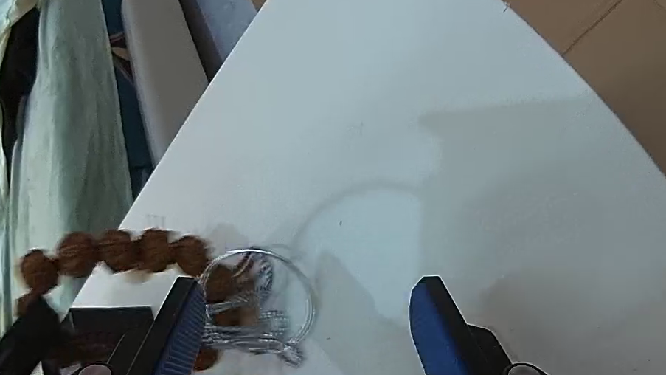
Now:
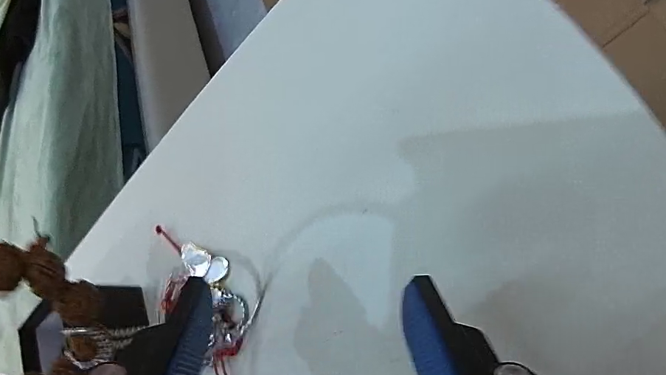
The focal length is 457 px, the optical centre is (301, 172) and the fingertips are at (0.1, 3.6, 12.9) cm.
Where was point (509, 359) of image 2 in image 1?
[520, 360]
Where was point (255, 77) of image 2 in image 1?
[253, 77]
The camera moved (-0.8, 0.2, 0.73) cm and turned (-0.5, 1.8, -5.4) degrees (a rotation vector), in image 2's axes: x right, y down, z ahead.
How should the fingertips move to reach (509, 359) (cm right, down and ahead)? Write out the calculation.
Match in image 1: (520, 360)
Lens distortion: too large to triangulate
Depth by eye ≈ 12.6 cm
Right of the camera ≈ 6.6 cm
Down from the camera ≈ 6.0 cm
Offset = (right, down, depth) - fingertips = (6.6, 6.0, 12.6) - (0.1, 3.6, 12.9) = (6.5, 2.4, -0.3) cm
Between the fingers? no
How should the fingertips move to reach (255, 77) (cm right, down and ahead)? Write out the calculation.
Match in image 1: (253, 77)
Lens distortion: small
Corrected for the turn = (253, 77) rotated by (0.5, -1.8, 5.4) degrees = (248, 68)
Parallax in y = 68 - 77 = -9 px, too small to triangulate
Depth by eye ≈ 23.3 cm
Right of the camera = (x - centre x) · depth / focal length = (255 - 301) · 23.3 / 457 = -2.3 cm
Down from the camera = (y - centre y) · depth / focal length = (77 - 172) · 23.3 / 457 = -4.8 cm
Offset = (right, down, depth) - fingertips = (-2.3, -4.8, 23.3) - (0.1, 3.6, 12.9) = (-2.4, -8.4, 10.4) cm
Between the fingers? no
